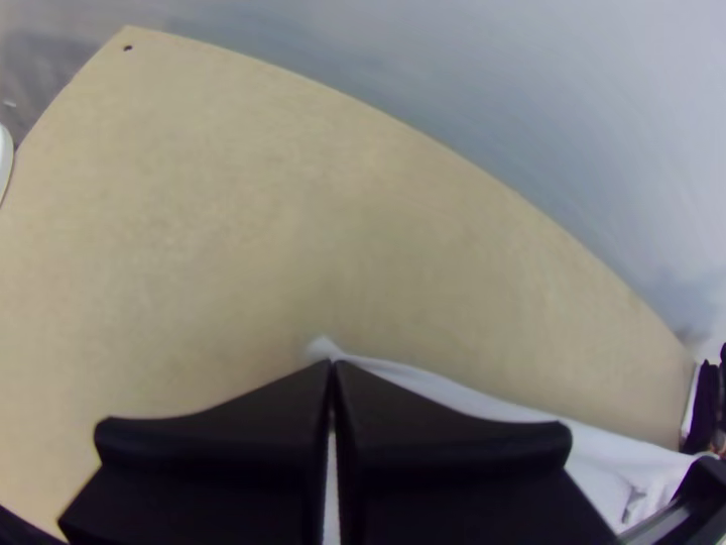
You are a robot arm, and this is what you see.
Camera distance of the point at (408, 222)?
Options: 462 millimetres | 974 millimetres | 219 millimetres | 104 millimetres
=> 219 millimetres
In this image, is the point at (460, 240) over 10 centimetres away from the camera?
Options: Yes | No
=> Yes
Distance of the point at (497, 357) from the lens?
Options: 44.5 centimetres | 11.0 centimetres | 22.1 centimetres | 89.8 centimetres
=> 22.1 centimetres
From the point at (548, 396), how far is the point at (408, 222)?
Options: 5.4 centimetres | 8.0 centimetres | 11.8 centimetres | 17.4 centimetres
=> 17.4 centimetres
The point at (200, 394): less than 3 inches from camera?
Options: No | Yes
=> No
